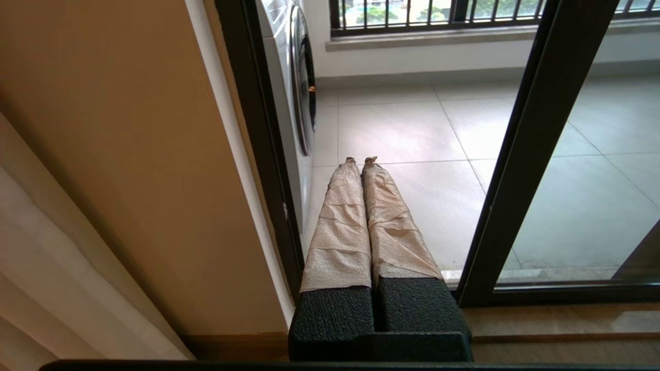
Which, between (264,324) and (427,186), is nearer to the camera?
(264,324)

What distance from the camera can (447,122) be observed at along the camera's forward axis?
67.79 inches

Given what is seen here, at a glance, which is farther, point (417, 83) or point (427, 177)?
point (417, 83)

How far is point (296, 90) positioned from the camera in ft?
3.07

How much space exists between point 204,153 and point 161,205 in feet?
0.34

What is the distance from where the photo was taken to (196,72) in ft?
1.21

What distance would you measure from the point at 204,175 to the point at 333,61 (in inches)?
70.16

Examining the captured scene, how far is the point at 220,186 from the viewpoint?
18.29 inches

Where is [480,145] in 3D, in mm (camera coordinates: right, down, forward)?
(708, -209, 1589)

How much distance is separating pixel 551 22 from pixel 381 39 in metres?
1.61

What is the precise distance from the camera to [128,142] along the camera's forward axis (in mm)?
400

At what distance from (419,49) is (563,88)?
64.74 inches

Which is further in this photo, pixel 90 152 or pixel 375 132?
pixel 375 132

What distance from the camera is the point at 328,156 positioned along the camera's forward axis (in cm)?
159.0

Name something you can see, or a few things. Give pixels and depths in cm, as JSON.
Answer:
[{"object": "wall-side door jamb", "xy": [258, 144], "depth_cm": 53.2}]

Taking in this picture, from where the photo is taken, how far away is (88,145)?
0.39 m

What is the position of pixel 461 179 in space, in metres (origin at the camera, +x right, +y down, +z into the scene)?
(0.562, -0.041, 1.442)

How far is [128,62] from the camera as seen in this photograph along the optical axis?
1.146 feet
